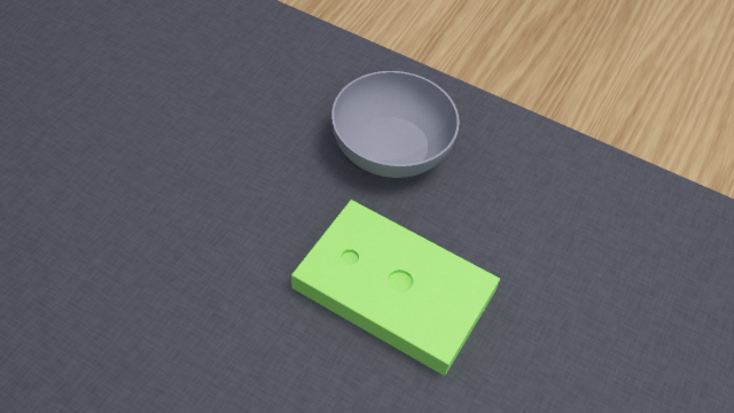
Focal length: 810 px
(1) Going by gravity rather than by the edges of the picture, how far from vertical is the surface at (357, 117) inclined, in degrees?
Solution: approx. 48 deg
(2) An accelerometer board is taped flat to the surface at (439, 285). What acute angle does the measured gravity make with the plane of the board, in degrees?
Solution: approx. 90 deg
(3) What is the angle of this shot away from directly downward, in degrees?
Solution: approx. 36 deg
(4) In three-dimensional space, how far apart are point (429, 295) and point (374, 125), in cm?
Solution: approx. 16.6 centimetres
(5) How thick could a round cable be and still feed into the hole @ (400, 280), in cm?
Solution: approx. 1.7 centimetres
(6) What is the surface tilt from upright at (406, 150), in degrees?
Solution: approx. 90 deg
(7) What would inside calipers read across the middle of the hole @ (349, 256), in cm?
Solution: approx. 1.2 centimetres
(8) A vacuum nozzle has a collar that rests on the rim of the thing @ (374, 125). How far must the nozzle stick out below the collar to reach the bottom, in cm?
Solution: approx. 3.2 centimetres
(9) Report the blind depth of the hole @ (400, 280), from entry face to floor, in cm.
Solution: approx. 0.4 centimetres
